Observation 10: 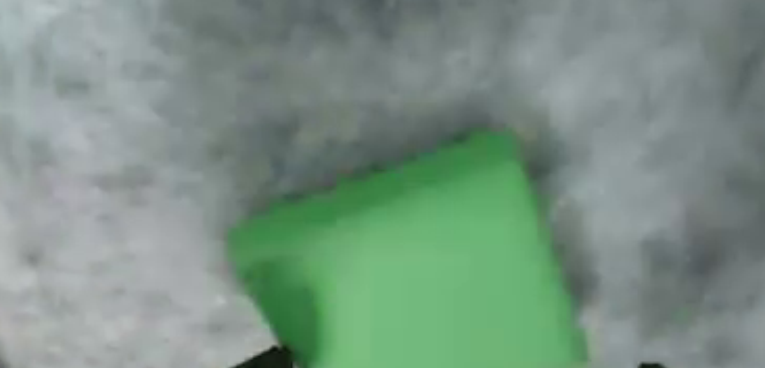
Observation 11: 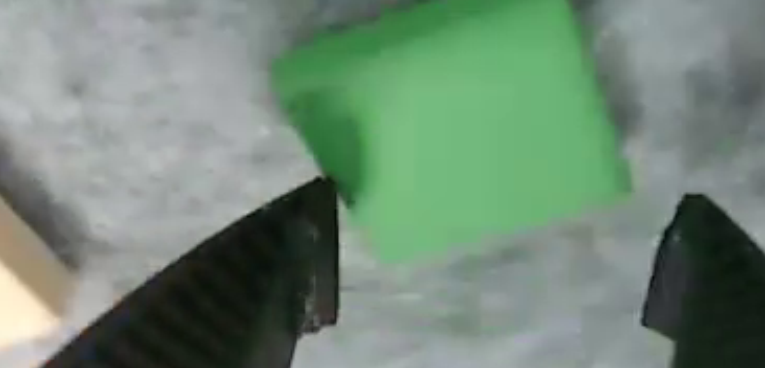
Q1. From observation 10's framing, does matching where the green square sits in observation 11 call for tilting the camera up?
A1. no

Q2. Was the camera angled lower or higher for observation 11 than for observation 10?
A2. lower

